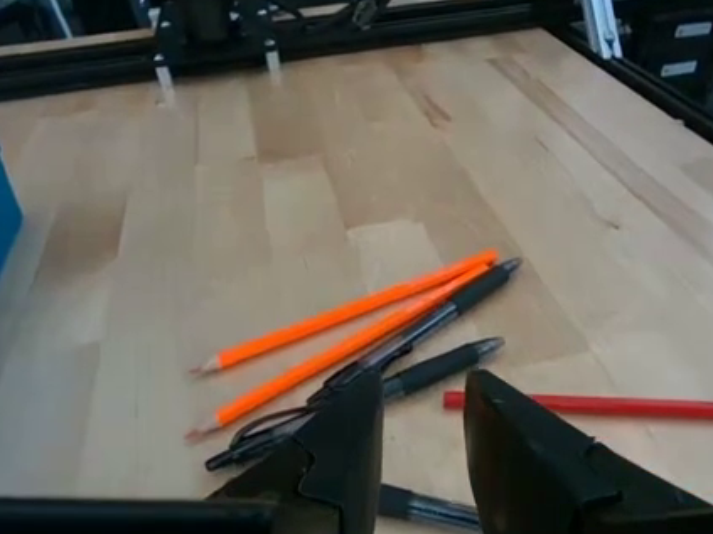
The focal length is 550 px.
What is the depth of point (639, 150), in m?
0.39
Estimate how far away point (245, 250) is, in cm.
32.9
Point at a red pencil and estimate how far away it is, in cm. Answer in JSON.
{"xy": [575, 405], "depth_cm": 23.3}
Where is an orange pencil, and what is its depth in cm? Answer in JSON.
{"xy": [417, 309], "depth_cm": 27.7}
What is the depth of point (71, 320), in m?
0.29
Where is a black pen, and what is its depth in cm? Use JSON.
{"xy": [450, 363], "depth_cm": 24.9}
